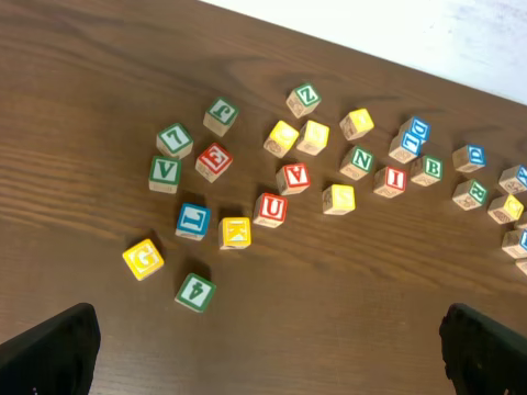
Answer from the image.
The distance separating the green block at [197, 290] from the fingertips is 27.9cm.
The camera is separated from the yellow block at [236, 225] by 39.0cm.
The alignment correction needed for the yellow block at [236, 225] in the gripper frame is 3.3cm left and 12.6cm down.
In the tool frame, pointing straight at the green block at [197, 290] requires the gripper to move down.
